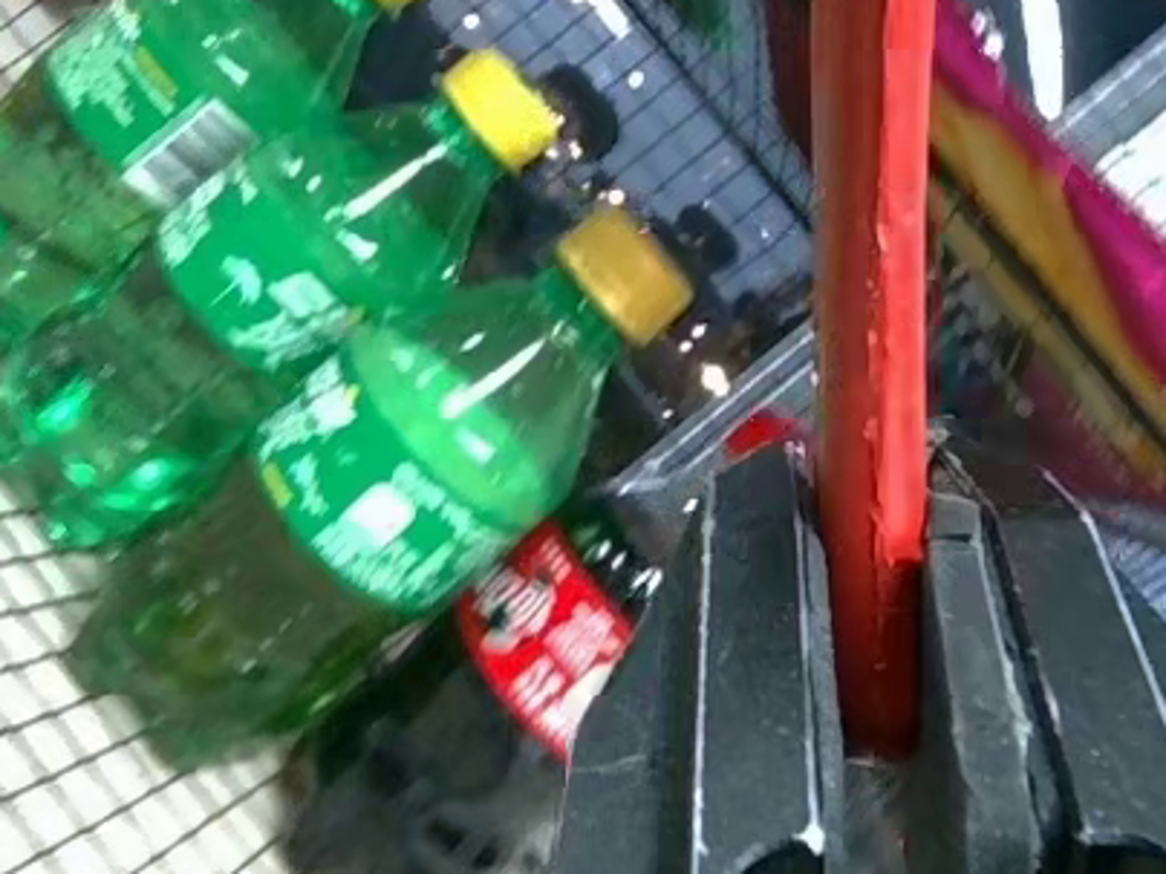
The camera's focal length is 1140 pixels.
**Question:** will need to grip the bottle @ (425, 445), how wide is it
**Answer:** about 5.6 cm

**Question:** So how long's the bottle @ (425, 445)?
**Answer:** about 15.2 cm

